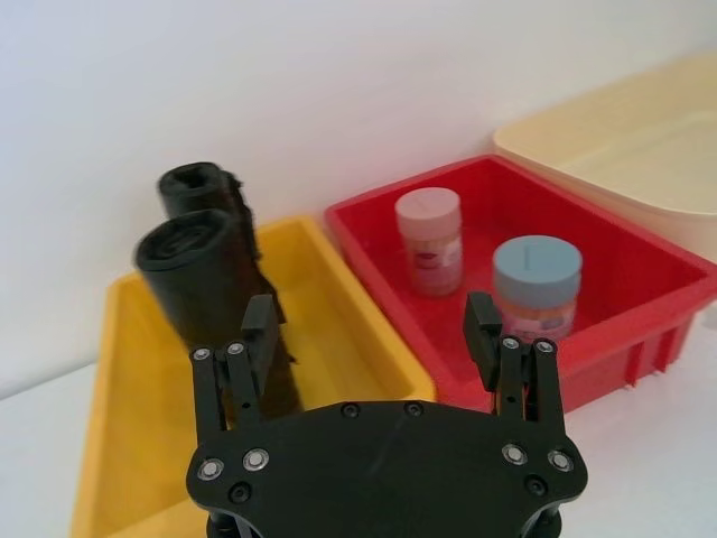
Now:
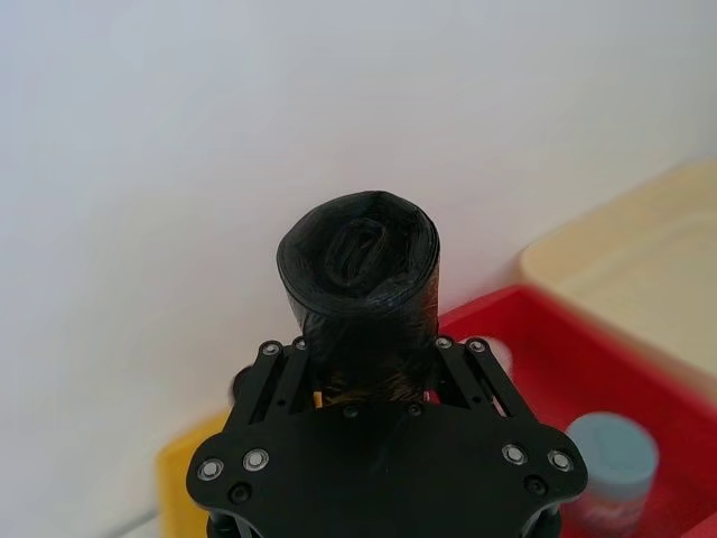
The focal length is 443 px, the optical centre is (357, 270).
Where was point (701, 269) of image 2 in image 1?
[689, 162]
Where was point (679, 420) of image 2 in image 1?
[621, 254]
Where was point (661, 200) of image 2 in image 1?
[656, 95]
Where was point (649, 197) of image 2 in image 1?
[642, 91]
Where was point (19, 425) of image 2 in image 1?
out of view
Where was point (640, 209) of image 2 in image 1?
[631, 103]
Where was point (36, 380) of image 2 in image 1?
out of view
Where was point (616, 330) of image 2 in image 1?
[572, 179]
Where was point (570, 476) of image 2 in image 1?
on the gripper
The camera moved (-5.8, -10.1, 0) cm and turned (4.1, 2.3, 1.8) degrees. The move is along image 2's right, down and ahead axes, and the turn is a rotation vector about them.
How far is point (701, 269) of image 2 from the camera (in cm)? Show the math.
Same point in image 1: (689, 162)
Lens distortion: small
Without the rotation = (689, 162) rotated by (-4.1, -2.3, -1.8) degrees = (654, 188)
Shift in y = 188 − 269 = -81 px
Pixels from centre = 188 − 270 = -82 px
Depth = (focal length × move down − pixels from centre × move ahead) / shift = (443 × (-10.1) − (-82) × 0) / (-81) = (-4474.3 − 0) / (-81) = -4474.3 / (-81) = 55.2 cm
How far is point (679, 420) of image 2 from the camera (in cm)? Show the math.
Same point in image 1: (621, 254)
Lens distortion: small
Without the rotation = (621, 254) rotated by (-4.1, -2.3, -1.8) degrees = (597, 278)
Shift in y = 278 − 420 = -142 px
Pixels from centre = 278 − 270 = 8 px
Depth = (focal length × move down − pixels from centre × move ahead) / shift = (443 × (-10.1) − 8 × 0) / (-142) = (-4474.3 − 0) / (-142) = -4474.3 / (-142) = 31.5 cm
